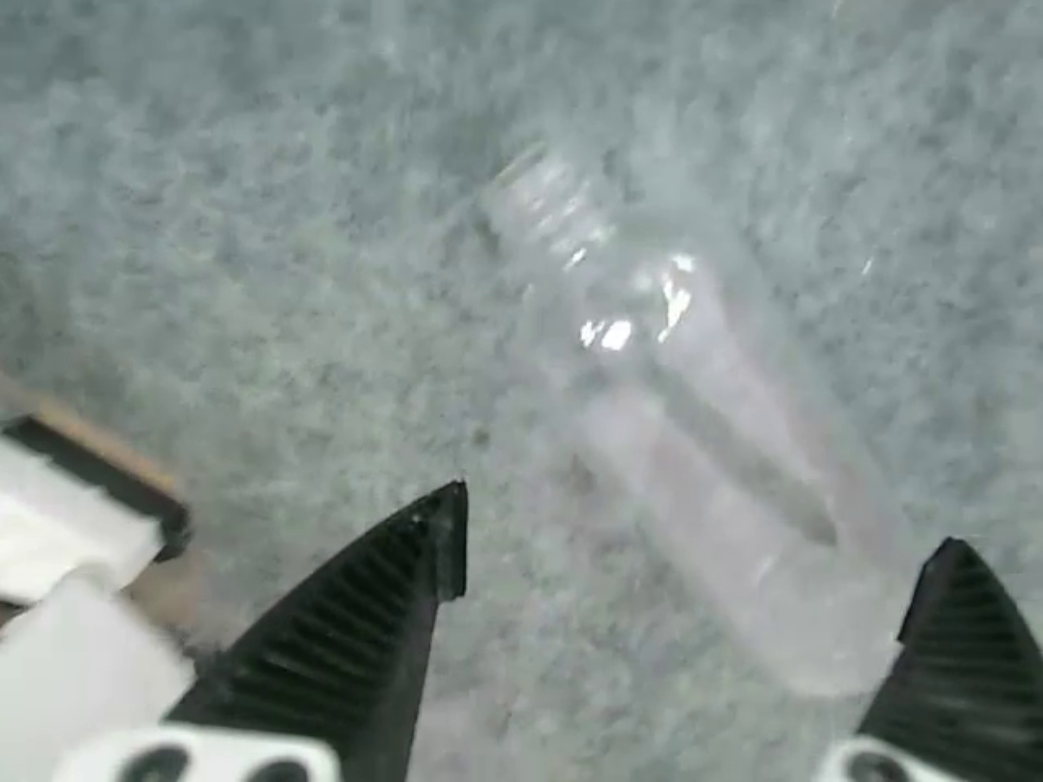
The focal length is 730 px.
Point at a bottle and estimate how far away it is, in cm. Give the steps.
Pixel: (672, 365)
Opposite edges: (601, 478), (804, 357)
Size in the image = sqrt((804 - 601)^2 + (478 - 357)^2) = 236 px
Real size: about 5.2 cm
Depth = focal length * real size / size in the image = 730 * 5.2 / 236 = 16.1 cm
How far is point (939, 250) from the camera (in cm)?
13.9
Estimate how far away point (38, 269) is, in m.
0.168
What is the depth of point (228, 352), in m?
0.170
